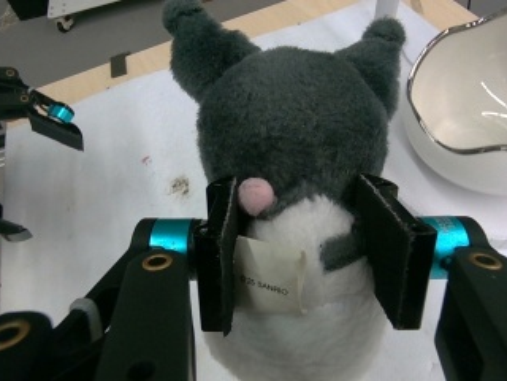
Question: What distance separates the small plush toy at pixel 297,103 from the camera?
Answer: ~9.6 centimetres

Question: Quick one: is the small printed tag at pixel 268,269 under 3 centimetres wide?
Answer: Yes

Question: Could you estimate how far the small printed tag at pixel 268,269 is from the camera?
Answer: ~8.3 centimetres

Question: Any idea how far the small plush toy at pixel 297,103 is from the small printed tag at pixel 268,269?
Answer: ~4.6 centimetres

